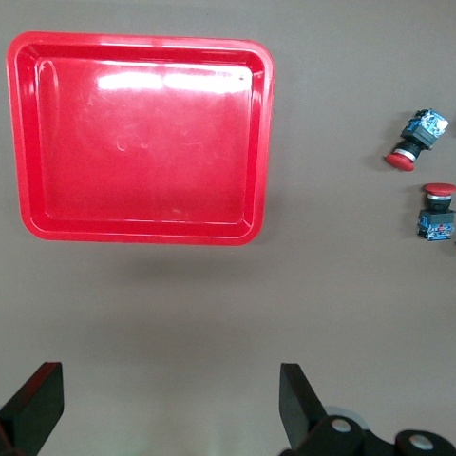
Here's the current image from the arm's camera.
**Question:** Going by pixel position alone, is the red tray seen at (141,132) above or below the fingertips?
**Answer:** above

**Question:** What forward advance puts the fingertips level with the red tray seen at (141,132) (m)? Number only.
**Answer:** 0.354

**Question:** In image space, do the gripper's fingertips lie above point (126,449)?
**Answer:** yes

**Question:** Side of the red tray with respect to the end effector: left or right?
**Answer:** left

